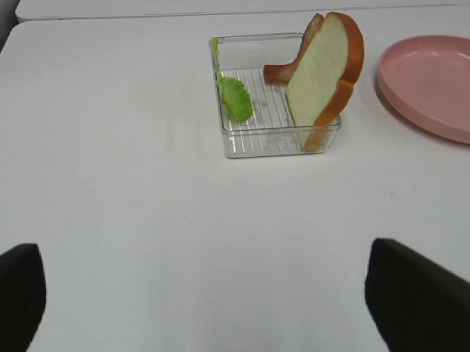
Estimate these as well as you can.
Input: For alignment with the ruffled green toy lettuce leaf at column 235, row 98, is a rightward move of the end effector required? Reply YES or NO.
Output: YES
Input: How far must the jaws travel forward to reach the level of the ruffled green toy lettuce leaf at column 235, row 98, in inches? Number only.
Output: 16.0
